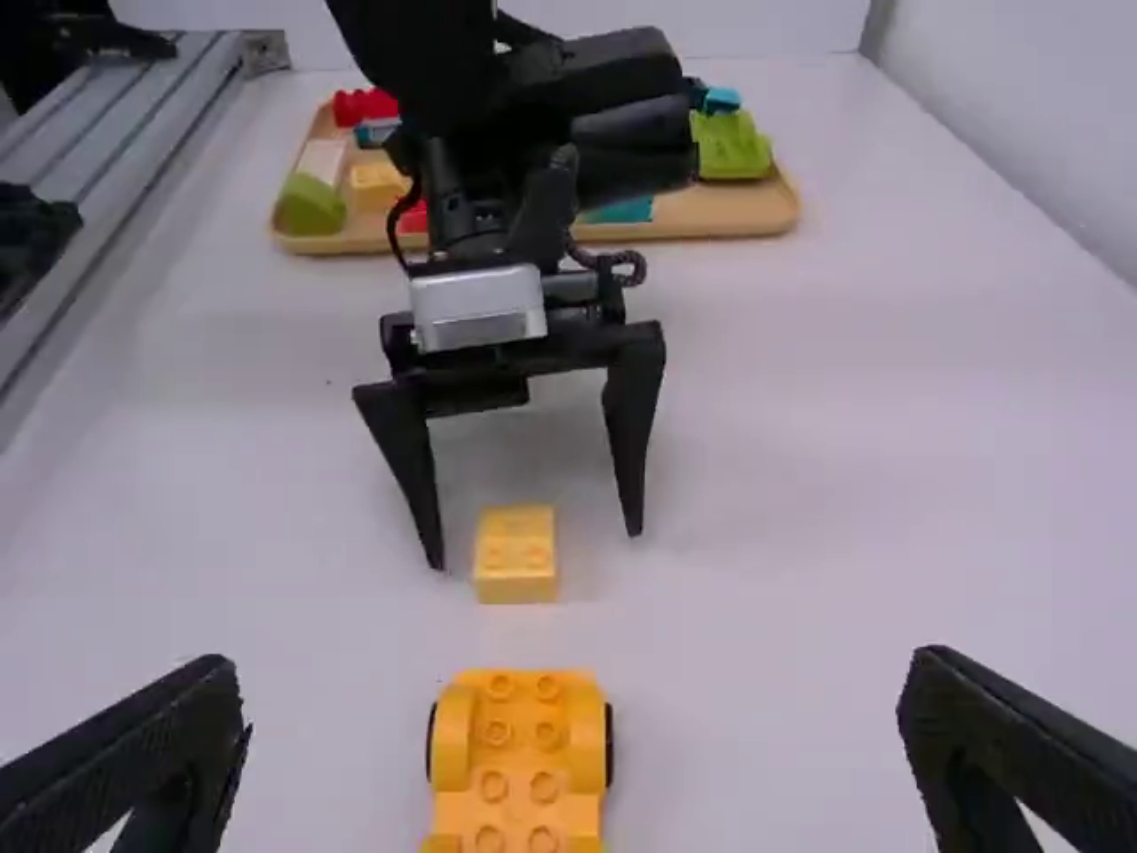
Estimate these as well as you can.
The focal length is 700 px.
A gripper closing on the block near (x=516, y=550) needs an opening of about 3.1 centimeters.
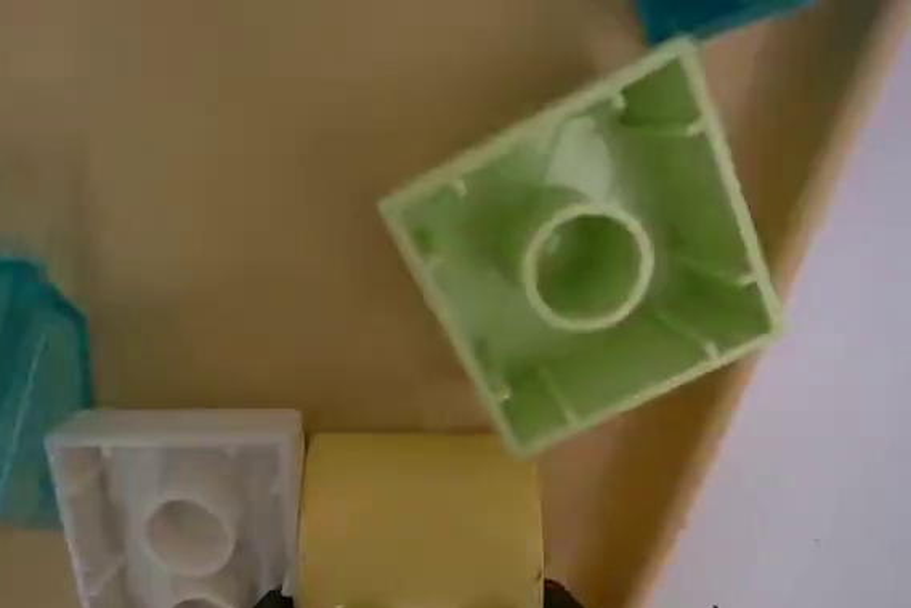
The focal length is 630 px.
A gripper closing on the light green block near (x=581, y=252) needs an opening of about 3.1 centimeters.
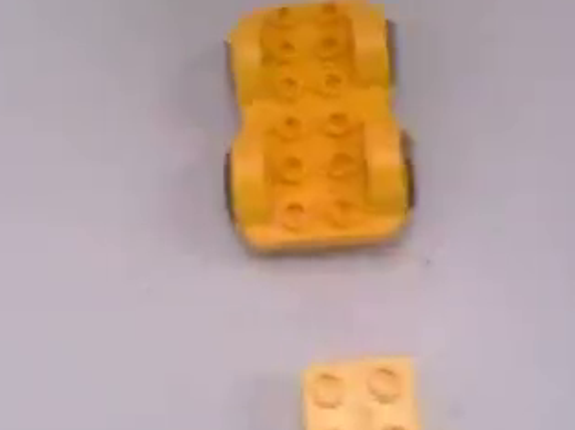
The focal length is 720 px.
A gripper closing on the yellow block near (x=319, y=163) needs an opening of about 5.1 centimeters.
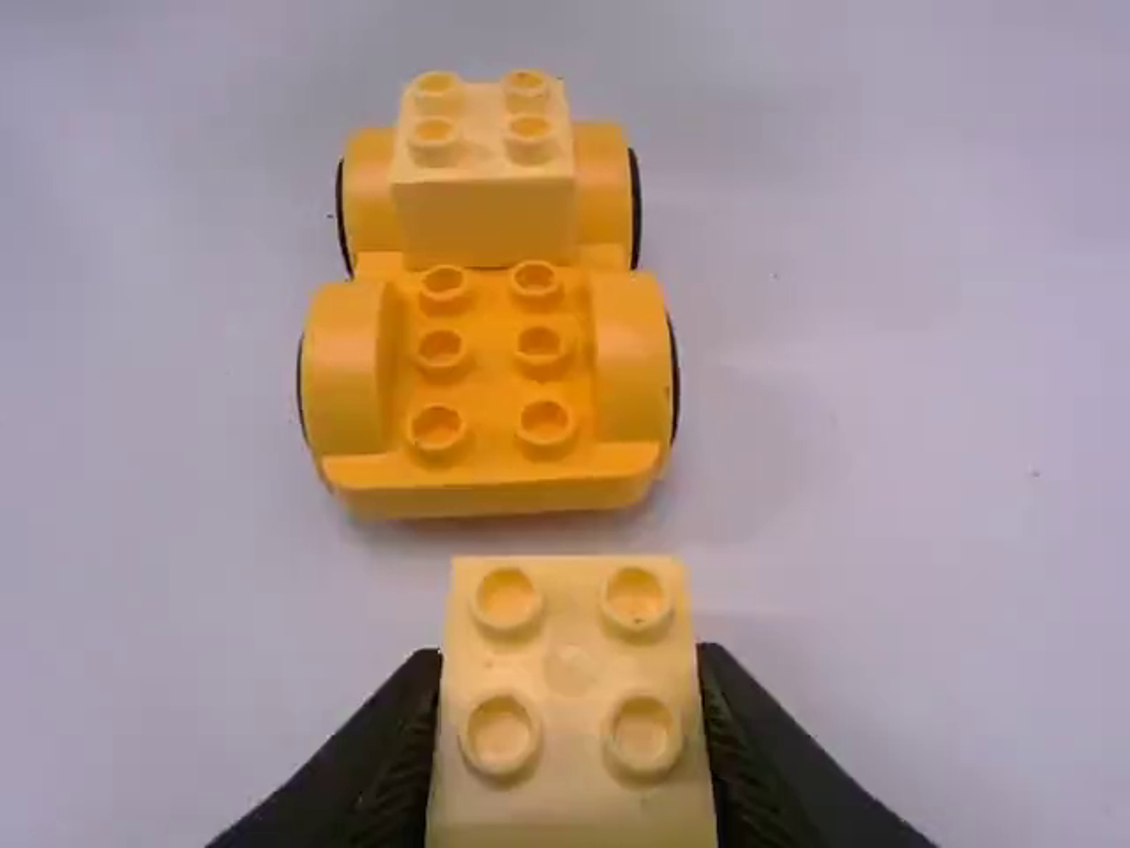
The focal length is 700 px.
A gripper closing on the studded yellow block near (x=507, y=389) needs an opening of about 5.5 centimeters.
